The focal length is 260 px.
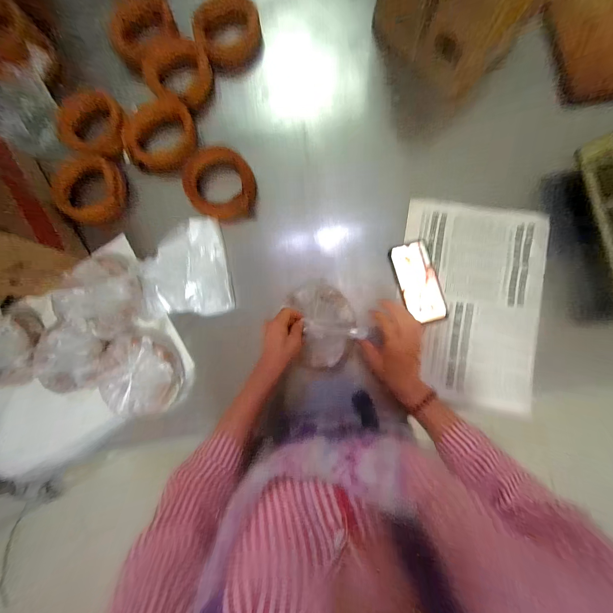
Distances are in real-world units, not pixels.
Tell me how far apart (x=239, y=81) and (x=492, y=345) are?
32.27 inches

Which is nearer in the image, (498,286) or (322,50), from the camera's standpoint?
(498,286)

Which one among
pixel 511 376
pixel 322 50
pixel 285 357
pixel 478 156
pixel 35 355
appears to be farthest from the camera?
pixel 478 156

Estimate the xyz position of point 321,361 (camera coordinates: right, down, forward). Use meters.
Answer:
(0.028, 0.101, 0.470)

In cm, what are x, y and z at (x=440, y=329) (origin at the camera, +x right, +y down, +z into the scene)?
(26.7, 4.5, 51.7)

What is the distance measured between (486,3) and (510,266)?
44.3 centimetres

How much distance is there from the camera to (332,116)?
576mm

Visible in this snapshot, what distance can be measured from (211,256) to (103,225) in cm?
29.7

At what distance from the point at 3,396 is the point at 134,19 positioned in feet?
3.030

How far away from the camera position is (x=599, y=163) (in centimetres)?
45.6

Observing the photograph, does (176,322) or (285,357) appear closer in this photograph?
(285,357)

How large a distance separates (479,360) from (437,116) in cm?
56.3

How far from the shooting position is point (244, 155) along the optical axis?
56.7 centimetres

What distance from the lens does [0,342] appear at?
0.552 metres

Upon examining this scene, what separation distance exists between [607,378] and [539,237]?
33.0cm

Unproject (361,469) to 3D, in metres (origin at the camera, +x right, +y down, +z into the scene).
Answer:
(0.053, 0.156, 0.249)

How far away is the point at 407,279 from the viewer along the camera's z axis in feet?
1.707

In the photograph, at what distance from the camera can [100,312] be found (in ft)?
1.642

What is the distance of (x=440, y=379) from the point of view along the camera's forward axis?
0.509m

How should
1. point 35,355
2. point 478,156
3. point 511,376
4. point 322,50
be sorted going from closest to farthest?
point 511,376
point 35,355
point 322,50
point 478,156

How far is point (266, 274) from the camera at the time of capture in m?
0.659

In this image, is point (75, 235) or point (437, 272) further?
point (75, 235)

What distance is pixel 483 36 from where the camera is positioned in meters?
0.460
